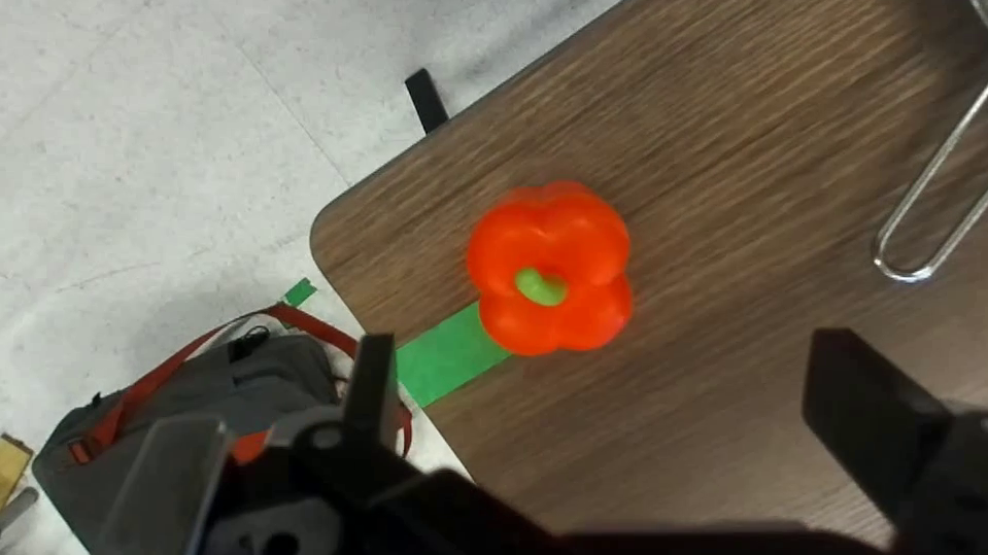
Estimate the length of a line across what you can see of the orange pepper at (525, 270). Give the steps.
True size ≈ 4.4 cm
Opposite edges: (469, 276), (627, 260)
Size in the image = √((627 − 469)² + (276 − 260)²) = 159 px
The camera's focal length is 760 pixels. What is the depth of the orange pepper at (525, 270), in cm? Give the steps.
Distance from the camera = focal length × true size ÷ size in the image = 760 × 4.4 ÷ 159 = 21.0 cm
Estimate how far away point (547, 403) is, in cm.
28.0
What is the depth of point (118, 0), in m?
0.915
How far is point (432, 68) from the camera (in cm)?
90.9
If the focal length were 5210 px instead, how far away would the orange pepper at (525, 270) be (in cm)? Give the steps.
Distance from the camera = focal length × true size ÷ size in the image = 5210 × 4.4 ÷ 159 = 144.2 cm
